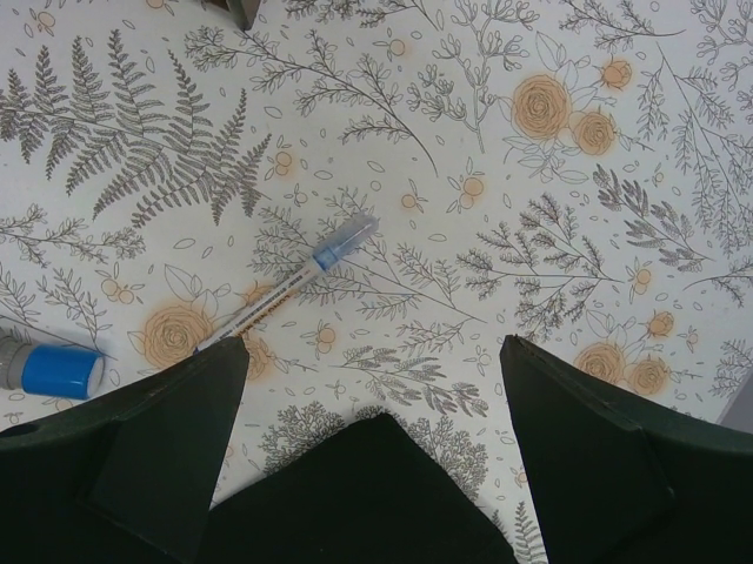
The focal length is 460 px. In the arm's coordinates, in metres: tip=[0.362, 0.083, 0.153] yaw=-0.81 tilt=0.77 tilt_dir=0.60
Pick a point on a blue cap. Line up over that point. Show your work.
Blue cap: pixel (55, 370)
Going straight down, the gripper lands at: (340, 292)
Gap right in the picture ≈ -0.154 m
Gap up in the picture ≈ -0.036 m
Picture right, in the arm's axes = (cos(yaw), sin(yaw)) = (cos(-0.81), sin(-0.81)) = (0.689, -0.724)
Picture up, in the arm's axes = (-sin(yaw), cos(yaw)) = (0.724, 0.689)
Move = gap right × picture right + gap up × picture up = -0.154 × (0.689, -0.724) + (-0.036) × (0.724, 0.689) = (-0.132, 0.087) m
Target = tip + move = (0.362, 0.083) + (-0.132, 0.087) = (0.230, 0.170) m
Length of the move = √((-0.132)² + 0.087²) = 0.158 m
Lined up before moving (within 0.02 m)? 0.158 ≥ 0.02, so no
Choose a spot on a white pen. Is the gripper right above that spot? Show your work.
White pen: pixel (361, 226)
Going straight down, the gripper lands at: (340, 292)
Gap right in the picture ≈ 0.012 m
Gap up in the picture ≈ 0.041 m
Picture right, in the arm's axes = (cos(yaw), sin(yaw)) = (cos(-0.81), sin(-0.81)) = (0.689, -0.724)
Picture up, in the arm's axes = (-sin(yaw), cos(yaw)) = (0.724, 0.689)
Move = gap right × picture right + gap up × picture up = 0.012 × (0.689, -0.724) + 0.041 × (0.724, 0.689) = (0.038, 0.020) m
Target = tip + move = (0.362, 0.083) + (0.038, 0.020) = (0.400, 0.103) m
Length of the move = √(0.038² + 0.020²) = 0.043 m
Lined up (within 0.02 m)? 0.043 ≥ 0.02, so no
